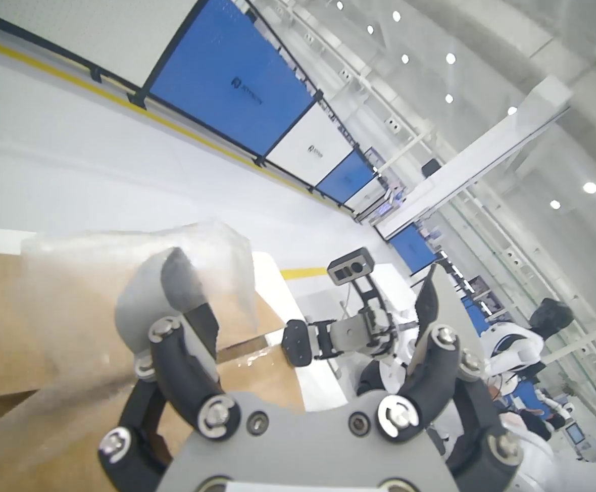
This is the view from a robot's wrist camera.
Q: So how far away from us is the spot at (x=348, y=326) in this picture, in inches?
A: 12.6
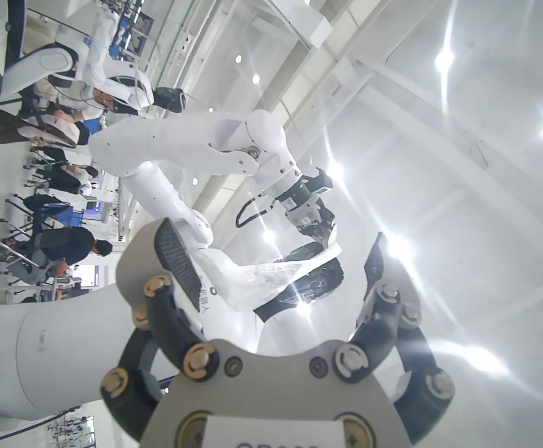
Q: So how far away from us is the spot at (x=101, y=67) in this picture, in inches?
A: 47.1
